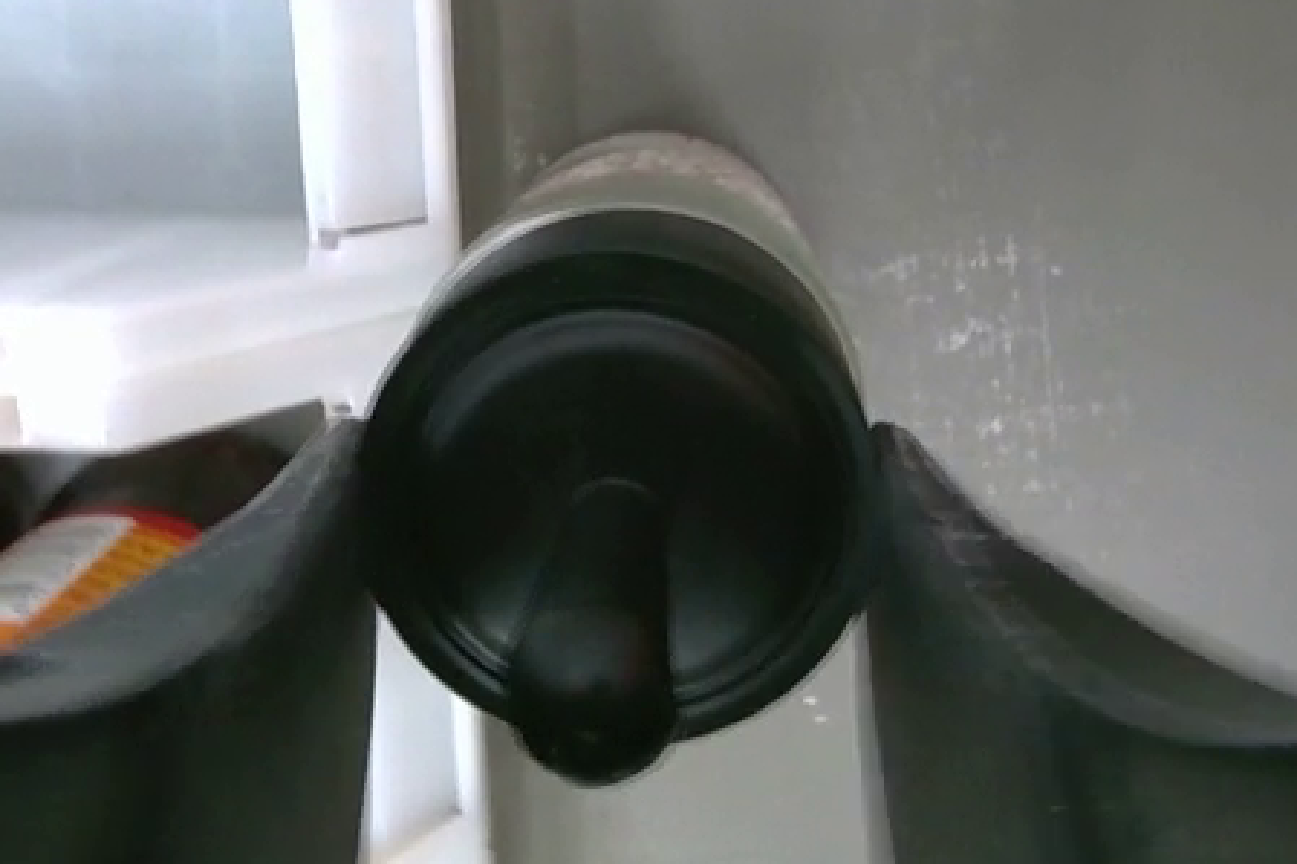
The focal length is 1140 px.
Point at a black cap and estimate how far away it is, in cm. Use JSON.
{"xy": [622, 489], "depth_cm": 12.3}
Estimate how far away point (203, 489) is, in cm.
21.2
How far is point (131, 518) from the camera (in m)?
0.198
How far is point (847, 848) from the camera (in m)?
0.268
